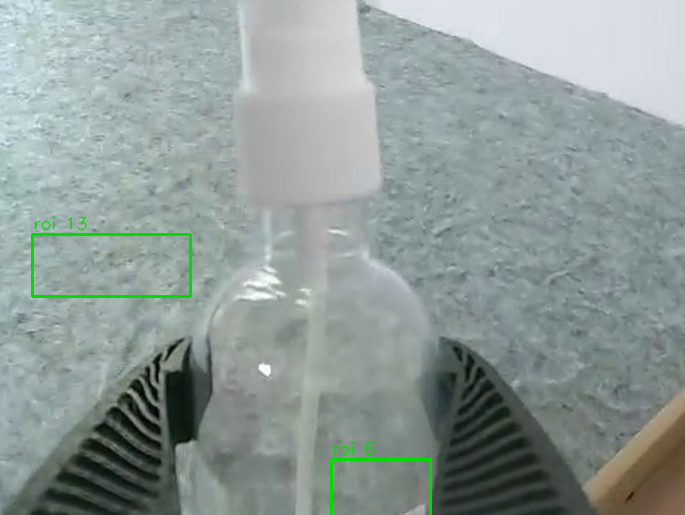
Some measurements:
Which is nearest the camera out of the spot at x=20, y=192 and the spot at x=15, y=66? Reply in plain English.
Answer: The spot at x=20, y=192.
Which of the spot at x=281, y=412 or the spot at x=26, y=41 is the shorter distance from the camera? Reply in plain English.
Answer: The spot at x=281, y=412 is the nearer one.
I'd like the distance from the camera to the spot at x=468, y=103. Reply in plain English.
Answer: That's 18.5 inches.
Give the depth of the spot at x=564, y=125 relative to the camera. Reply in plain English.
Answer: Approximately 17.8 inches.
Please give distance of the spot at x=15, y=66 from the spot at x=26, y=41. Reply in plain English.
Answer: roughly 1.4 inches
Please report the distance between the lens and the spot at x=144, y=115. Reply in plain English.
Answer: Roughly 17.0 inches.
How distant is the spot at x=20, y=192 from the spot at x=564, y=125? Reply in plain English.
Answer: That's roughly 13.4 inches.
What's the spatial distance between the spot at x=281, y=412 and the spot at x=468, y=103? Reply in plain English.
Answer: Approximately 15.3 inches.
